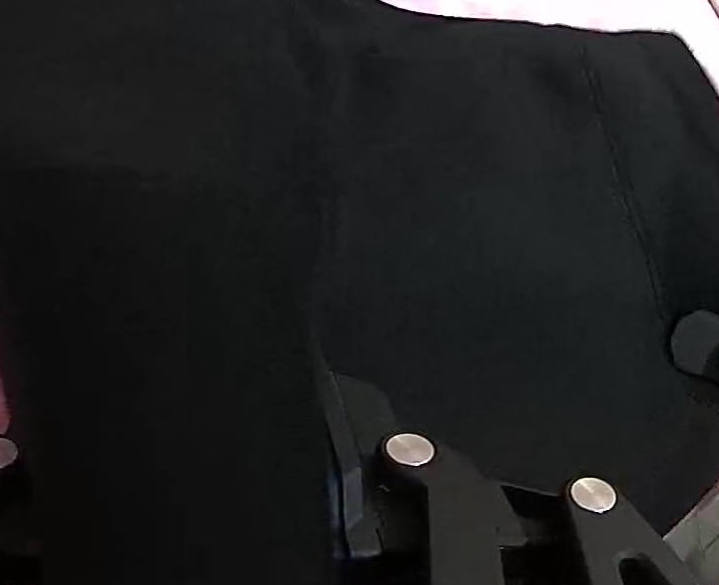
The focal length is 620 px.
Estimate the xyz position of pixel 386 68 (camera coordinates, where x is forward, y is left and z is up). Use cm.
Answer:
(18.6, -1.0, 6.9)

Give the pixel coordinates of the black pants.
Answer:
[255, 131]

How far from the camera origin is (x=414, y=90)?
189mm

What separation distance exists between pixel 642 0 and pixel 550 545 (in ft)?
1.497

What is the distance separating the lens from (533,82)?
216 mm

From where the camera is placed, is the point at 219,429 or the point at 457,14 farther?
the point at 457,14

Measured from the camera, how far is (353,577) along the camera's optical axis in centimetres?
8.1

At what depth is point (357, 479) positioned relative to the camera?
0.282 ft

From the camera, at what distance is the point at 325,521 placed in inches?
3.15

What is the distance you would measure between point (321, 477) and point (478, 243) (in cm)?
10.9

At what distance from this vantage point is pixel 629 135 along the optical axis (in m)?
0.226

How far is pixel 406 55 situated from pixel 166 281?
0.439ft

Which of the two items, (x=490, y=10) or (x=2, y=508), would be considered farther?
(x=490, y=10)

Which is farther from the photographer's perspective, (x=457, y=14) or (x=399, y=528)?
(x=457, y=14)

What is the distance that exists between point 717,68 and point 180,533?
1.739 ft

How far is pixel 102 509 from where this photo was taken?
2.77 inches

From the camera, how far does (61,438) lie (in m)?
0.075

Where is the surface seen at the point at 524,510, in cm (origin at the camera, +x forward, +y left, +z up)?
(8.8, -2.6, -3.3)
